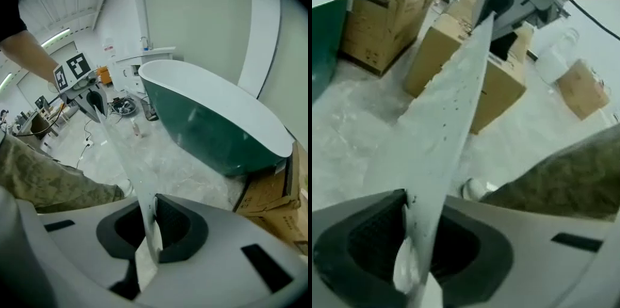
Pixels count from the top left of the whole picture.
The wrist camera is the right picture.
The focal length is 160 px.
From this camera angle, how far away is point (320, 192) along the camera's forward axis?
1.716 ft

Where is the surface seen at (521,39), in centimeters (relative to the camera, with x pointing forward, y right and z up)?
(98.5, 44.3, 75.2)

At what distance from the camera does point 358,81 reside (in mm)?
784

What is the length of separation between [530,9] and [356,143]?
2.732 ft

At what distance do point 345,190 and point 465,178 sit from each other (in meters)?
0.65

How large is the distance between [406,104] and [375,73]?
31.8cm

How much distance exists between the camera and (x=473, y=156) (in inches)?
43.59

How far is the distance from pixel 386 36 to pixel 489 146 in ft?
3.27

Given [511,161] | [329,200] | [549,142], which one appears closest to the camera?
[329,200]

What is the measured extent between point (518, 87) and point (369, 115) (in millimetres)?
830

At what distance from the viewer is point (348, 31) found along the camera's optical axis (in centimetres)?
58.3

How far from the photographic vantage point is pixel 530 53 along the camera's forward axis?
307.7cm

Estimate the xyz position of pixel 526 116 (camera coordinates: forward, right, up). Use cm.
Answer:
(176.6, 65.7, 36.8)

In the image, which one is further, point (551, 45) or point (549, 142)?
point (551, 45)

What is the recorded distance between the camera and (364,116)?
0.75m

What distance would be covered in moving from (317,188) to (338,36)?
0.72 m

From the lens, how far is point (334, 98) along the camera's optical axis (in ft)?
2.18

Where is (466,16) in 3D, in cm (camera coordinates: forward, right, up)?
(83.6, 7.4, 86.6)

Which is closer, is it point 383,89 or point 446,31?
point 446,31

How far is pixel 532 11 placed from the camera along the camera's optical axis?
0.654ft

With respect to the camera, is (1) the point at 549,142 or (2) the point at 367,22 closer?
(2) the point at 367,22

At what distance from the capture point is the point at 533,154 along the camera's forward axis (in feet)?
5.04

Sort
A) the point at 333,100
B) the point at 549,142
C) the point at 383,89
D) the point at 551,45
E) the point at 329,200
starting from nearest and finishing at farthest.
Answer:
the point at 329,200 < the point at 333,100 < the point at 383,89 < the point at 549,142 < the point at 551,45
